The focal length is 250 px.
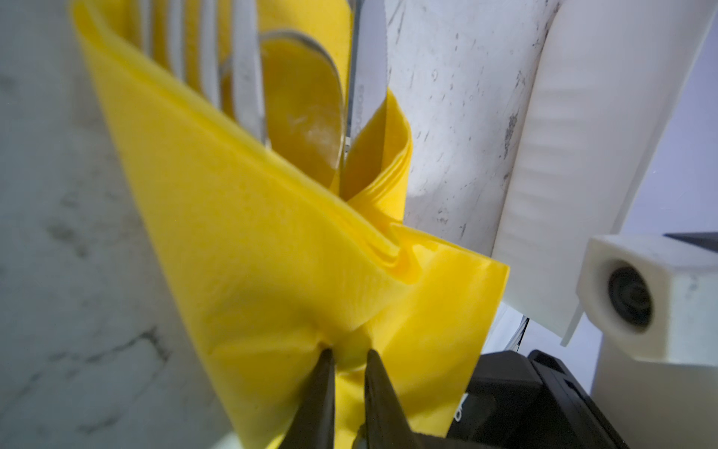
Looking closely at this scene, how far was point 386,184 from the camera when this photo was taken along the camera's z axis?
0.083 meters

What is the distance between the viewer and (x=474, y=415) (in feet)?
0.424

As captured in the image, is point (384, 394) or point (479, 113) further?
point (479, 113)

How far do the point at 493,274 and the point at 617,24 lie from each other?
0.474 feet

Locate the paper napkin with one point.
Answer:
(252,253)

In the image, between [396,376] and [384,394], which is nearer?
[384,394]

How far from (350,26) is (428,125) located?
5.1 centimetres

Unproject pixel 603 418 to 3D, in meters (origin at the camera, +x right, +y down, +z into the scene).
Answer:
(0.109, 0.080, 0.109)

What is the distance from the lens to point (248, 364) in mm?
71

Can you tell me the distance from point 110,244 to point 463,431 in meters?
0.167

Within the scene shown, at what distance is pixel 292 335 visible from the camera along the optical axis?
0.075m

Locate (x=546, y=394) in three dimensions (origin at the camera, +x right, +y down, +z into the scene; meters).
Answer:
(0.088, 0.073, 0.114)

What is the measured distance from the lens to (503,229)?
200mm

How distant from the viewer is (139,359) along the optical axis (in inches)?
2.23

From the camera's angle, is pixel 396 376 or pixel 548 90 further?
pixel 548 90

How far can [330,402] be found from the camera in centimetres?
7.0

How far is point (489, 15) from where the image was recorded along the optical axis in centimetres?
11.2
